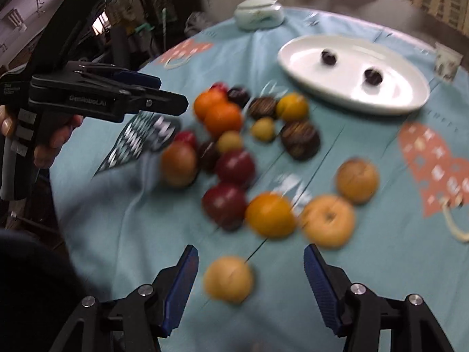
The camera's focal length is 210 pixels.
Grasp planning: width of the pale yellow-brown fruit? -> 3.7 centimetres
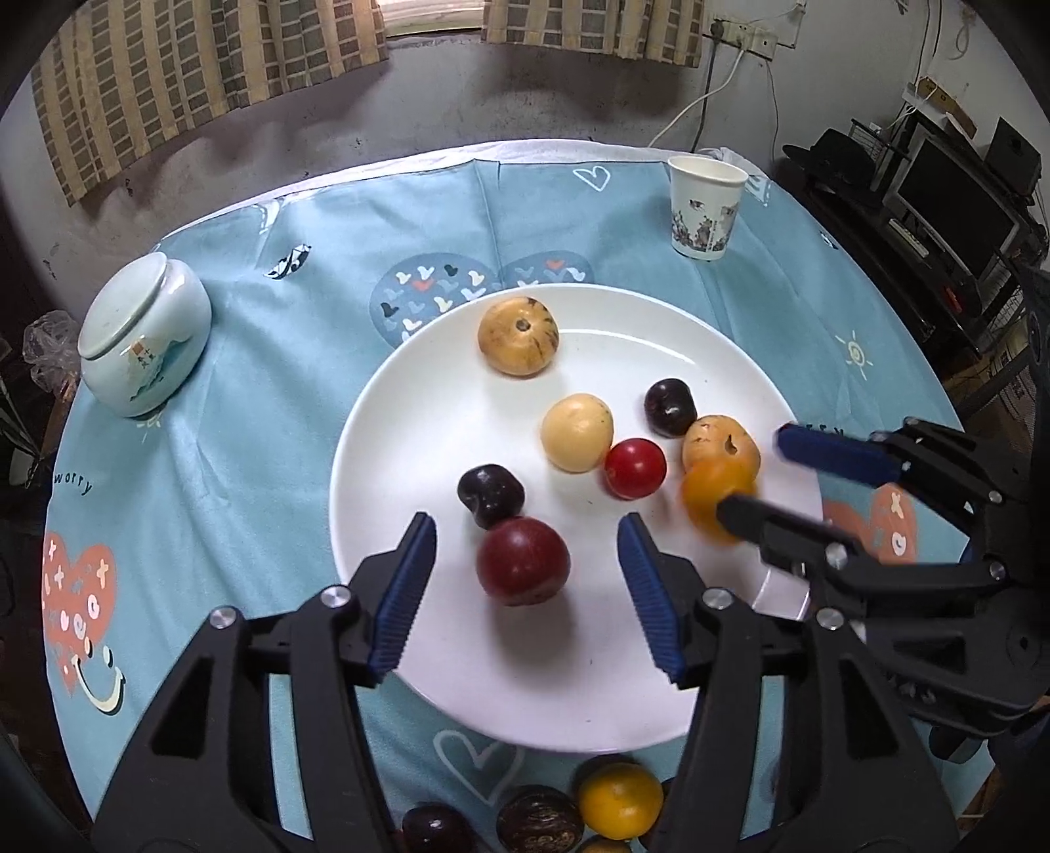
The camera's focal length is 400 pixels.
Grasp planning: width of the loose fruit? -> 3.8 centimetres
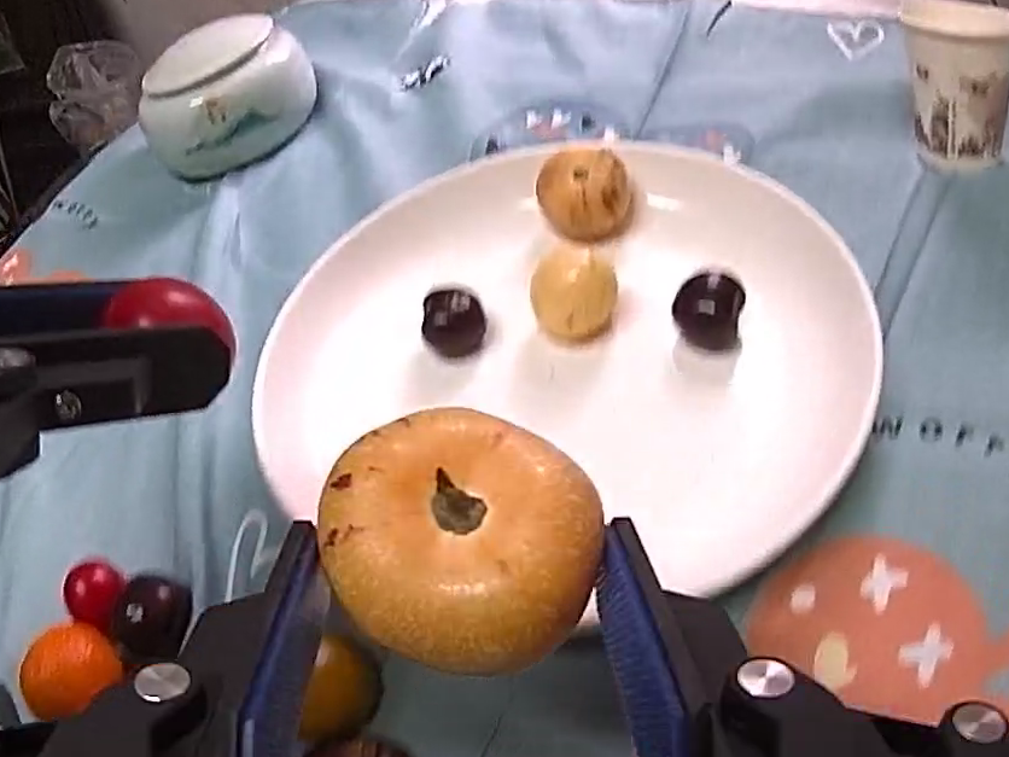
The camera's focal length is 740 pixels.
Grasp planning: width of the large yellow-brown pear-like fruit? -> 4.4 centimetres
